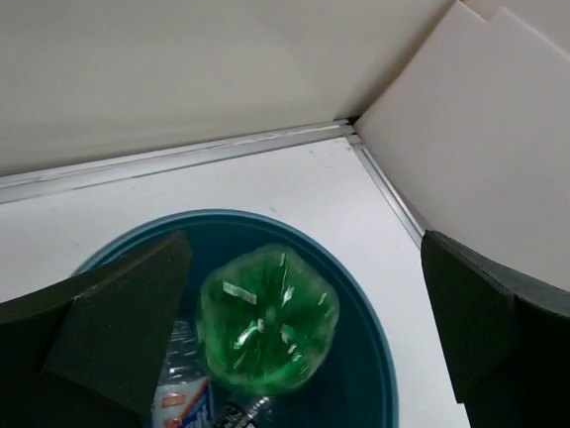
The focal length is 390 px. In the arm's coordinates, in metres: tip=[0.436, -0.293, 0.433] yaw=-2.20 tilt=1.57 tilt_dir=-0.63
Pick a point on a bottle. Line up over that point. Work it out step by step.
Bottle: at (183, 402)
Where the gripper would land: (165, 400)
Offset right in the image ~ 0.017 m
Offset up in the image ~ 0.000 m
Image right, in the arm's axes = (cos(yaw), sin(yaw)) = (cos(-2.20), sin(-2.20)) = (-0.589, -0.808)
Image up, in the arm's axes = (-sin(yaw), cos(yaw)) = (0.808, -0.589)
Move = offset right * image right + offset up * image up = 0.017 * (-0.589, -0.808) + 0.000 * (0.808, -0.589) = (-0.010, -0.014) m
Goal = tip + move = (0.436, -0.293) + (-0.010, -0.014) = (0.426, -0.307) m
Distance to move = sqrt((-0.010)**2 + (-0.014)**2) = 0.017 m
Lined up before the move (within 0.02 m)? 0.017 < 0.02, so yes
